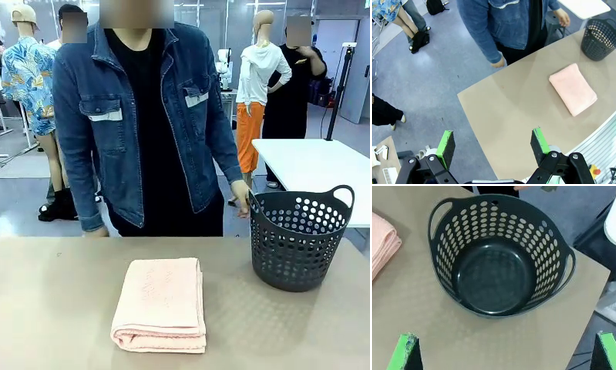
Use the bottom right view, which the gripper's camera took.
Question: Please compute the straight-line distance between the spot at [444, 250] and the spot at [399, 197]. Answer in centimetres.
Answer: Approximately 26.0 cm.

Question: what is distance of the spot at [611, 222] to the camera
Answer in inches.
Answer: The spot at [611, 222] sits about 32.2 in away.

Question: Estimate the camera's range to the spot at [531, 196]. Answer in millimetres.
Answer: 1814 mm.

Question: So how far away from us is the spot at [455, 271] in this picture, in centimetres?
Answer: About 73.1 cm.

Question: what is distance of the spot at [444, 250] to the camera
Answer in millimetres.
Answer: I'd estimate 655 mm.

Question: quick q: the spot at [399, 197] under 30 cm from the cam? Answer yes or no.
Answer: No

